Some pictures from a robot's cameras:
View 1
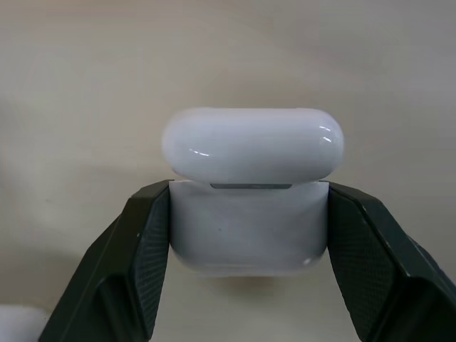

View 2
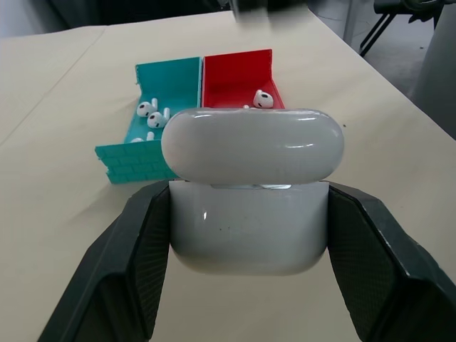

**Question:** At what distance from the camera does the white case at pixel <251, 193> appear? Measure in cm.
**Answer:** 8.4

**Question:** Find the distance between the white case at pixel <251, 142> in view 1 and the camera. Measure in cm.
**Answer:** 7.1

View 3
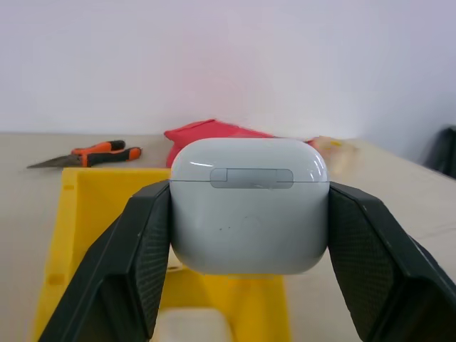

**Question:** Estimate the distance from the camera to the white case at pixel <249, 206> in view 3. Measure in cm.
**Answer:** 8.5

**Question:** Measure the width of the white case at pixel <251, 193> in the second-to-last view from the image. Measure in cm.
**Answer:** 2.5

